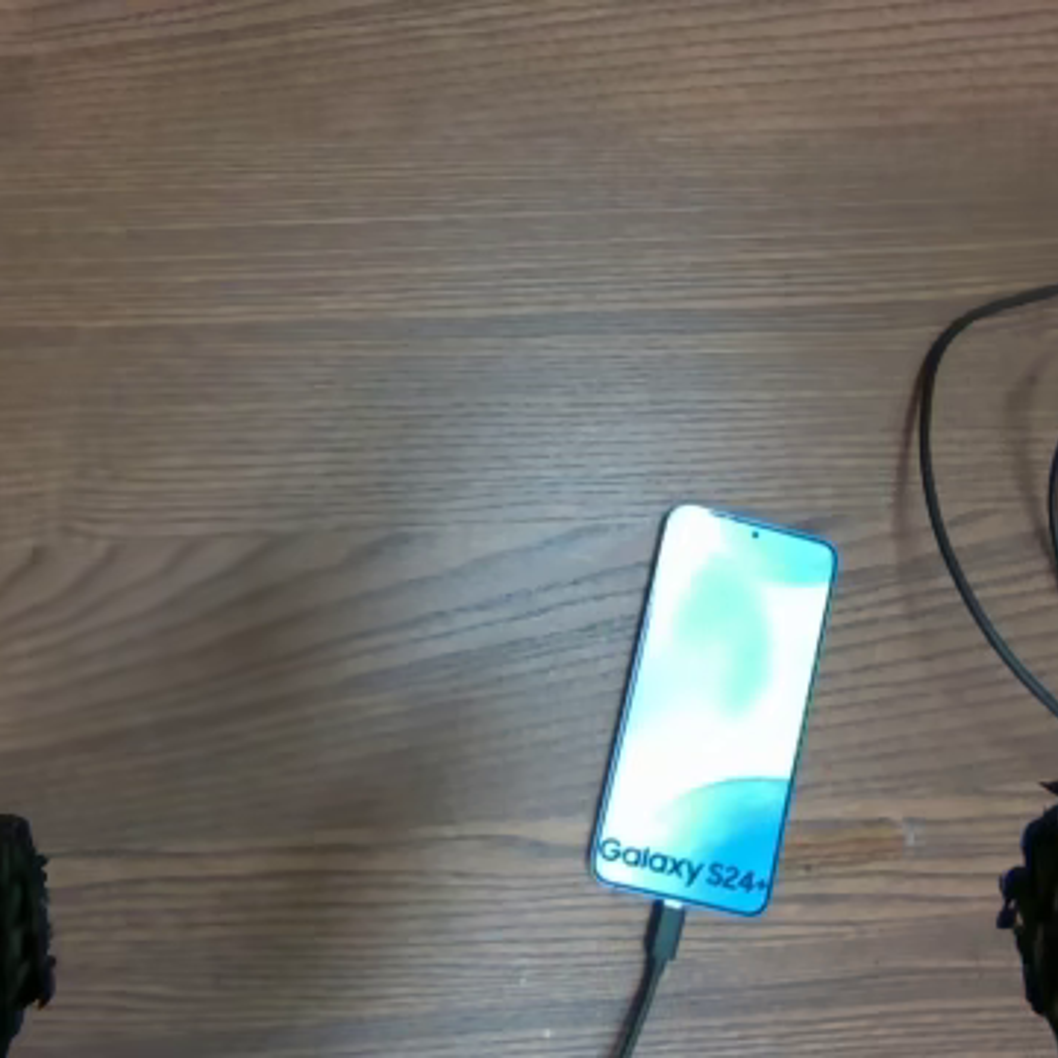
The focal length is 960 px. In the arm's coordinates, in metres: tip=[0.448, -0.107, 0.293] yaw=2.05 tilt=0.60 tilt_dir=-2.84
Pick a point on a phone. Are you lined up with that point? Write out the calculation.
Phone: pixel (709, 745)
Where the gripper would land if it went straight down: (415, 708)
Error right in the image ≈ 0.120 m
Error up in the image ≈ -0.014 m
Image right, in the arm's axes = (cos(yaw), sin(yaw)) = (cos(2.05), sin(2.05)) = (-0.461, 0.887)
Image up, in the arm's axes = (-sin(yaw), cos(yaw)) = (-0.887, -0.461)
Move = error right × image right + error up × image up = 0.120 × (-0.461, 0.887) + (-0.014) × (-0.887, -0.461) = (-0.043, 0.113) m
Target = tip + move = (0.448, -0.107) + (-0.043, 0.113) = (0.405, 0.006) m
Length of the move = √((-0.043)² + 0.113²) = 0.121 m
Lined up (within 0.02 m)? 0.121 ≥ 0.02, so no
